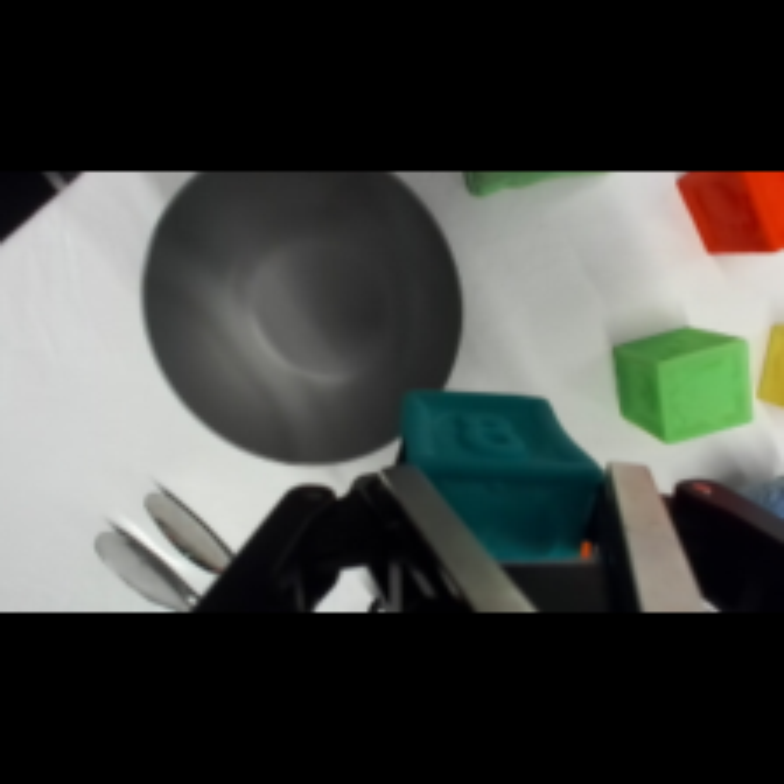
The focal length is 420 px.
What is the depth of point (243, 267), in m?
0.277
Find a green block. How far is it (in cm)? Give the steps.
Location: (680, 386)
Endpoints: (679, 330), (689, 438)
Apparent size = sqrt((689 - 679)^2 + (438 - 330)^2) = 108 px
Real size ≈ 7.4 cm
Depth = focal length * real size / apparent size = 420 * 7.4 / 108 = 28.8 cm
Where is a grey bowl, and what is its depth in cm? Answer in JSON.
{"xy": [295, 313], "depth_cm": 29.0}
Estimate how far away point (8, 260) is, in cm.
27.7
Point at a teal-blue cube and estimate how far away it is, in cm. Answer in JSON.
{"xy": [509, 467], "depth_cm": 11.5}
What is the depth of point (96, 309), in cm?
28.7
